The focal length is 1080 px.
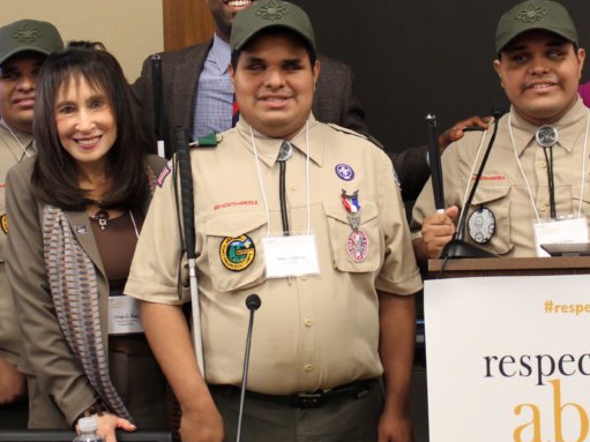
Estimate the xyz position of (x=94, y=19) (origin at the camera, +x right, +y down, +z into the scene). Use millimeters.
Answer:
(-743, -748, 3950)

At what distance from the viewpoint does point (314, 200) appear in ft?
8.29

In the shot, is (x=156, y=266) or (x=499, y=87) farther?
(x=499, y=87)

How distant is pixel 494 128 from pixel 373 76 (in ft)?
5.40

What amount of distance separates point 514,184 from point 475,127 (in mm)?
298

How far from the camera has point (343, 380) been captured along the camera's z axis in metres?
2.49

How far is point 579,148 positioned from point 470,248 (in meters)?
0.53

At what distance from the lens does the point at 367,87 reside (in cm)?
409

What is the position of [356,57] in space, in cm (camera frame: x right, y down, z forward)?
(23, -62, 408)

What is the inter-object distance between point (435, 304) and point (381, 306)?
0.63m

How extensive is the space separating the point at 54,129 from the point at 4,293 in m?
0.58

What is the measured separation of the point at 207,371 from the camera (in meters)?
2.47

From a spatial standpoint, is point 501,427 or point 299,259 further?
point 299,259

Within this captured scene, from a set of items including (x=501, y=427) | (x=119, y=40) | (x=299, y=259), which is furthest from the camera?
(x=119, y=40)

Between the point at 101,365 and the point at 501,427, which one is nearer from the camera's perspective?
the point at 501,427

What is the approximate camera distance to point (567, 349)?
6.62 ft

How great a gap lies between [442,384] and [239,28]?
40.8 inches

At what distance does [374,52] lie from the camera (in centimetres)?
406

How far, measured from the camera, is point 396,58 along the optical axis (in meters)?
4.06

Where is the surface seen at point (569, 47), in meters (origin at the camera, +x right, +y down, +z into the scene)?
(0.69, -0.44, 2.72)

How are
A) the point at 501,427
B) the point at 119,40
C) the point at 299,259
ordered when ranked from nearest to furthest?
the point at 501,427 → the point at 299,259 → the point at 119,40

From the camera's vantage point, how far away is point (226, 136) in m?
2.65

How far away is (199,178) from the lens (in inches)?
101
